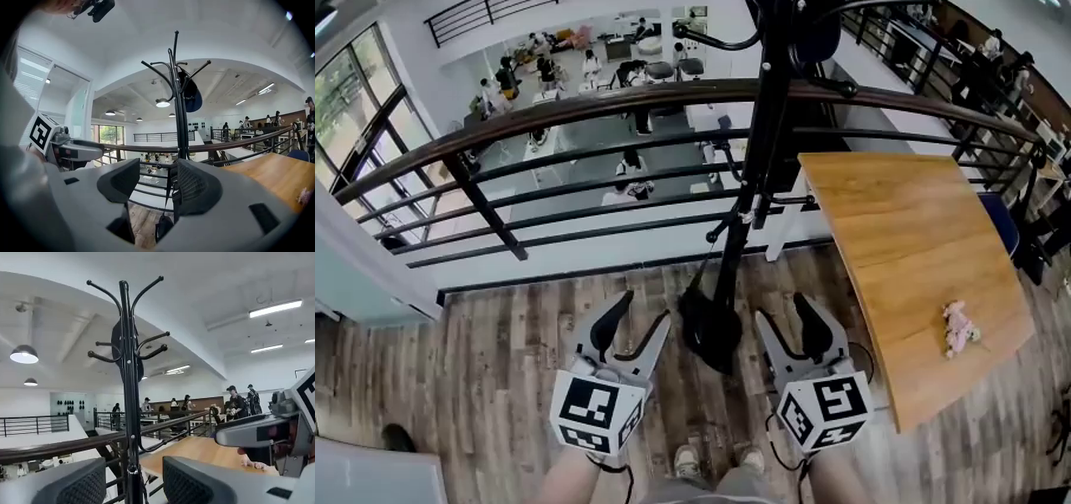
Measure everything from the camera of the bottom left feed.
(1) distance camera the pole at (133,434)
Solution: The scene depth at the pole at (133,434) is 0.35 m.
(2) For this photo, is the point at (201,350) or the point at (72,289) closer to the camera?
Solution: Checking the point at (201,350) against the point at (72,289), the one with less depth is the point at (72,289).
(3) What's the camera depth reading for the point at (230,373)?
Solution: The camera sees the point at (230,373) at a depth of 5.43 m.
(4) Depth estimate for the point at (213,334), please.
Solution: Measured from the camera, the point at (213,334) is 4.13 m away.
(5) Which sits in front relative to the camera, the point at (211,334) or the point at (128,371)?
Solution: Weighing the point at (211,334) against the point at (128,371) for camera distance, the nearer is the point at (128,371).
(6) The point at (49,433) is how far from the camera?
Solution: The point at (49,433) is at a depth of 4.03 m.
